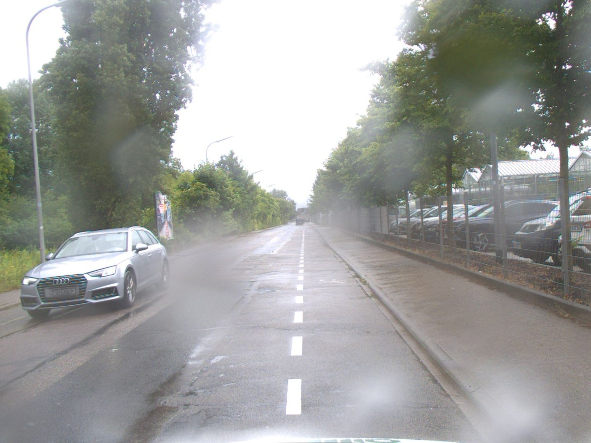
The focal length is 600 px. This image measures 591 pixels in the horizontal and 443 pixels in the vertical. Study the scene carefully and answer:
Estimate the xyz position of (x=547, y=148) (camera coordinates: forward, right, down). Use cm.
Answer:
(1064, 458, -126)

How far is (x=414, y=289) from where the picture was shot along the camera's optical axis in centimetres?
1128

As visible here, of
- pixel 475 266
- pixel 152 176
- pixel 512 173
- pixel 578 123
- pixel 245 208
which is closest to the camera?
pixel 578 123

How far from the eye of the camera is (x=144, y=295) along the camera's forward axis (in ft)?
37.9

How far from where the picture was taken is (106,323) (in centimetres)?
1084

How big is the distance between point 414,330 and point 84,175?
1159 inches

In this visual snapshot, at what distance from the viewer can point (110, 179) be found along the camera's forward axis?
112 ft

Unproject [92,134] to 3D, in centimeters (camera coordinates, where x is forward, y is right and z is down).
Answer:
(3336, -1114, -458)

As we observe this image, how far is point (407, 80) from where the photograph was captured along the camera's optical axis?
626 inches

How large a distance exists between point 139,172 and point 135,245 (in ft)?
73.5

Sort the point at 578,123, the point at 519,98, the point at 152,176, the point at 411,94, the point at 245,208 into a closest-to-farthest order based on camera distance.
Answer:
the point at 519,98, the point at 578,123, the point at 411,94, the point at 152,176, the point at 245,208

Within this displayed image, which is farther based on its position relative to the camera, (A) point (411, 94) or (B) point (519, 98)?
(A) point (411, 94)

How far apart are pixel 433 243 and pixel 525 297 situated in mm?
7558

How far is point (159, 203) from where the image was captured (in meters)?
35.5

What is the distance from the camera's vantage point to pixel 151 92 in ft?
120

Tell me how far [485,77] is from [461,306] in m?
3.47

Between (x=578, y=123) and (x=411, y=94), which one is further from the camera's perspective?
(x=411, y=94)

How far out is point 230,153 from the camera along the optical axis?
7120 centimetres

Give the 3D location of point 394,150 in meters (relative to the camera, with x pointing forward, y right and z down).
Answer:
(16.47, 2.75, -1.88)

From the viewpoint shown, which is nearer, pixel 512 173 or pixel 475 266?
pixel 475 266

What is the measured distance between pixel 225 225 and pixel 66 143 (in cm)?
2887

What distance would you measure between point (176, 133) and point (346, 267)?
22296 millimetres

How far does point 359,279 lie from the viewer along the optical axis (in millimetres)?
13677
